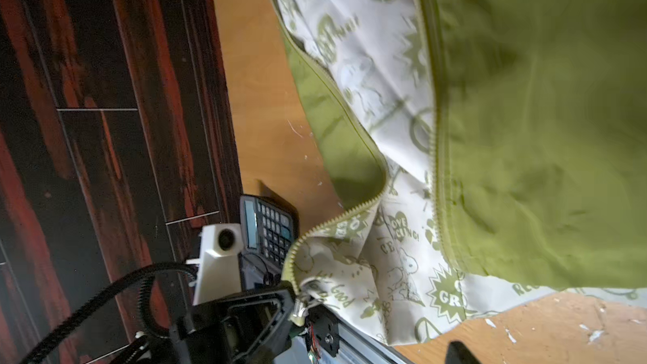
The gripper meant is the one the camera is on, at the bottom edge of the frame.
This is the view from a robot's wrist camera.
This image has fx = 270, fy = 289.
Euclidean distance to the zipper at x=288, y=269 from fingertips - 15 cm
axial distance tip to the dark calculator - 36 cm
required lateral move for the dark calculator - left
